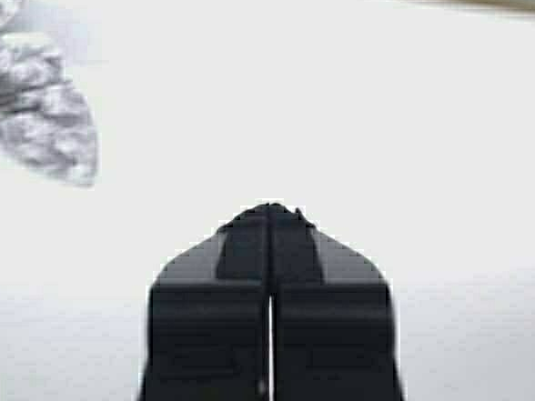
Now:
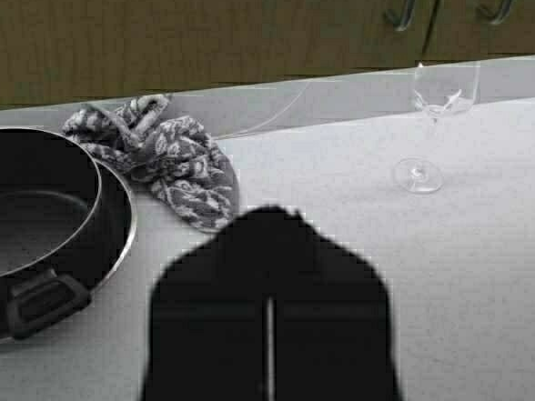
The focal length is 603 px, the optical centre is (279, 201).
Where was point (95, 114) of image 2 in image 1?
out of view
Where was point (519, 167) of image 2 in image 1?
[430, 148]
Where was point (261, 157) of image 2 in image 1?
[161, 98]
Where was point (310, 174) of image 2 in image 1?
[217, 125]
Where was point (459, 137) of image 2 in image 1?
[372, 109]
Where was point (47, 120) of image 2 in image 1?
out of view
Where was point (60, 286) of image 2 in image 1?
out of view
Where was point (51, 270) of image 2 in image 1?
out of view
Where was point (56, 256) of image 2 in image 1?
out of view
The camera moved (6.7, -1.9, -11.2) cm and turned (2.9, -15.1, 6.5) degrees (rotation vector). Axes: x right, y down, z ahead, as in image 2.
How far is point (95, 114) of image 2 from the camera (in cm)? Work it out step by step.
Match in image 1: out of view, so can't triangulate
Estimated depth ~ 74.1 cm
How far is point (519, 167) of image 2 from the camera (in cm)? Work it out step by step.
Match in image 1: (430, 148)
Lens distortion: small
Without the rotation = (430, 148) rotated by (-2.9, 15.1, -6.5) degrees = (608, 147)
Parallax in x = 608 - 519 = 89 px
Pixels from centre = 608 - 279 = 329 px
Depth = (focal length * move right - pixels from centre * move ahead) / parallax = (603 * 6.7 - 329 * (-11.2)) / 89 = (4040.1 - (-3684.8)) / 89 = 7724.9 / 89 = 86.8 cm
